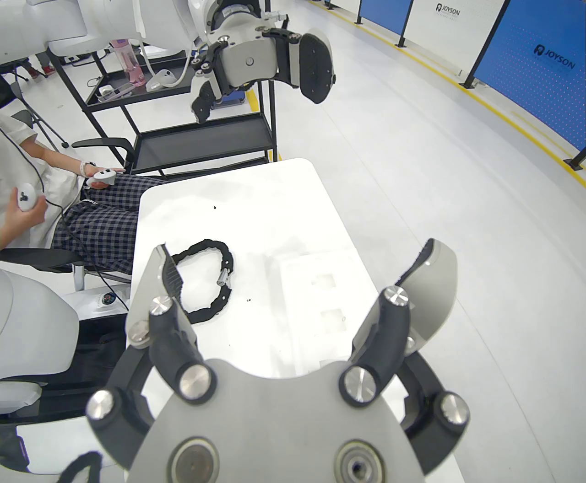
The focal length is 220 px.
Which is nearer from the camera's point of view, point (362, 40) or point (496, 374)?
point (496, 374)

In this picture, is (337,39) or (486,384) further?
(337,39)

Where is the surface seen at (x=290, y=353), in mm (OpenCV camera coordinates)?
(13, 262, 468)

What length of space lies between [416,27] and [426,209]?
2.847 meters

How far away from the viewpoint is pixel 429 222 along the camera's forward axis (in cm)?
136.9

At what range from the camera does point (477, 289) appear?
1129 millimetres

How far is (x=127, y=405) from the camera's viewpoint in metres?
0.067

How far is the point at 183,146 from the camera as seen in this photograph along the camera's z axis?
1.177 m

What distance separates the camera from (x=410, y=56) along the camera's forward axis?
2725mm

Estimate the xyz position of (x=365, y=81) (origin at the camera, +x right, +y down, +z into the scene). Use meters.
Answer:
(0.908, -1.711, 2.378)

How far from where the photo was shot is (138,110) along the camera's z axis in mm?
2147

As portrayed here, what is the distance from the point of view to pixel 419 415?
71mm

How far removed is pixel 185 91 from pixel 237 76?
86.0cm

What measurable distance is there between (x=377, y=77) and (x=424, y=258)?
314.8 centimetres

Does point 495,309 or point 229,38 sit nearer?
point 229,38

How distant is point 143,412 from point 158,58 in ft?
4.978

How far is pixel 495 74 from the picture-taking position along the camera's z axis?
201.0cm

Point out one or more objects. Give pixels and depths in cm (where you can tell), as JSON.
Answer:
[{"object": "chain lock", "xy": [208, 245]}, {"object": "black shelf cart", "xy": [201, 137], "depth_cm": 121.4}]
